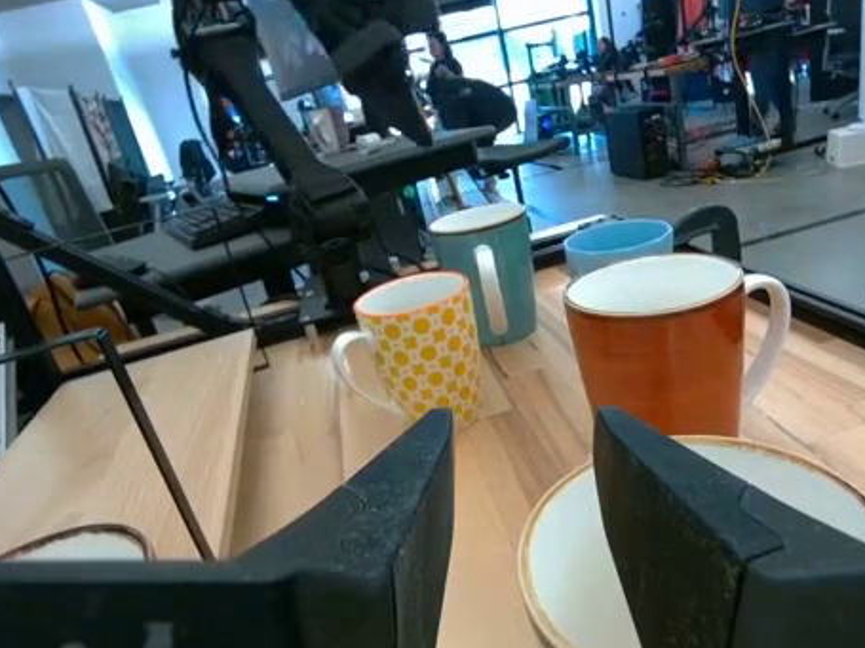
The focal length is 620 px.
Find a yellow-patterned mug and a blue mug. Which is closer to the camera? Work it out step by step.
Yellow-patterned mug: pixel (415, 331), depth ≈ 42.1 cm
Blue mug: pixel (483, 236), depth ≈ 54.7 cm
Depths: 42.1 < 54.7
Closer: yellow-patterned mug
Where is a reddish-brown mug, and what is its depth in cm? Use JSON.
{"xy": [656, 310], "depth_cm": 30.0}
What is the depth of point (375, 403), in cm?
51.7
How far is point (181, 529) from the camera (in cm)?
34.1
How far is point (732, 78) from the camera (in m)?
4.284
